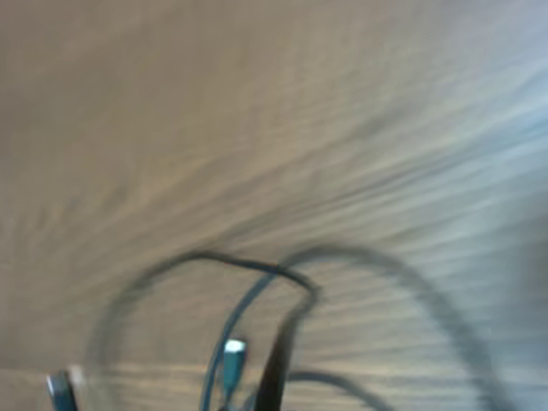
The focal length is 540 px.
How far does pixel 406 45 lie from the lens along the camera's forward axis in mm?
256

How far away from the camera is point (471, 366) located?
0.247 m

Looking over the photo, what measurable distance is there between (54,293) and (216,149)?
0.185 meters

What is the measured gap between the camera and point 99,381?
0.383m

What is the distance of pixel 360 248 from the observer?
0.273 metres

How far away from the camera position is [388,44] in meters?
0.261

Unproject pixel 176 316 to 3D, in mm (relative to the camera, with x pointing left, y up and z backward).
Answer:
(62, -71, -340)

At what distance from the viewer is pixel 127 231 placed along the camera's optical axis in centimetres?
35.8

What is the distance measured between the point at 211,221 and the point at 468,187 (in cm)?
14.7

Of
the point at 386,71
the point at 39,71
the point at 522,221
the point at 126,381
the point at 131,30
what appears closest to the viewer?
the point at 522,221

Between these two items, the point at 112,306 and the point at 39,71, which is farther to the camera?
the point at 39,71

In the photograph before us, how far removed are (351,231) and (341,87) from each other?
7.2 centimetres

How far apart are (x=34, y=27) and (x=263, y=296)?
259mm

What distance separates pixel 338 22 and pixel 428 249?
120mm

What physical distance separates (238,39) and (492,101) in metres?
0.140

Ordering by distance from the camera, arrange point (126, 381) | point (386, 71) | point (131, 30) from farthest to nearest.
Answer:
point (126, 381), point (131, 30), point (386, 71)

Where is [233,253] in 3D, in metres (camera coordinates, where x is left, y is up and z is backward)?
(0.024, -0.028, -0.314)

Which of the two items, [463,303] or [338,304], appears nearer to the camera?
[463,303]

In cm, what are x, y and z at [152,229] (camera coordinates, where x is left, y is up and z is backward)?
(7.7, -1.6, -34.6)

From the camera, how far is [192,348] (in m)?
0.334

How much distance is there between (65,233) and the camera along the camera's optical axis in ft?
1.281

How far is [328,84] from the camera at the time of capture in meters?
0.278

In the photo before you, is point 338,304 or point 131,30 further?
point 131,30
